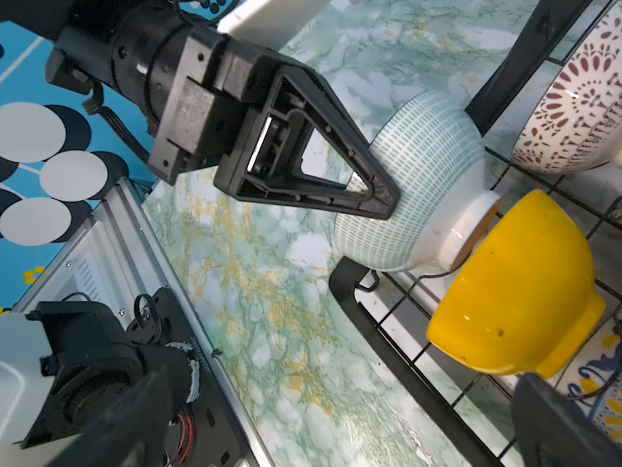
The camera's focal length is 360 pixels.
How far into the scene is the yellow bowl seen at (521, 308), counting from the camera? It's roughly 182 mm from the lens.
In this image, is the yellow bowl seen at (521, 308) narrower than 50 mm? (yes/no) No
